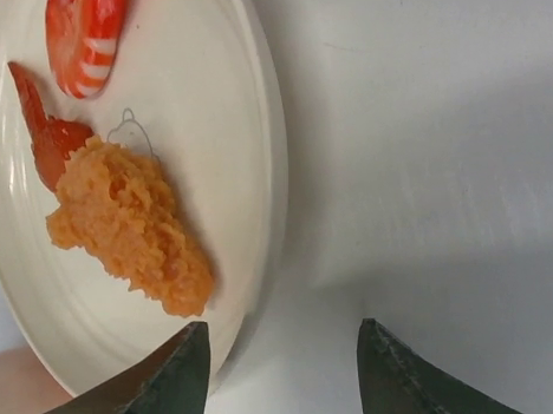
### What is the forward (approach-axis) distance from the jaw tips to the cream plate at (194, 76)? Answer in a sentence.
It's 8.4 centimeters.

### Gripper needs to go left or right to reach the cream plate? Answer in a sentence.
The answer is left.

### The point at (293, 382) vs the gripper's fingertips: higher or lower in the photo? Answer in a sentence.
In the photo, the point at (293, 382) appears lower than the gripper's fingertips.

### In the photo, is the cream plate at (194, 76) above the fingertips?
Yes.

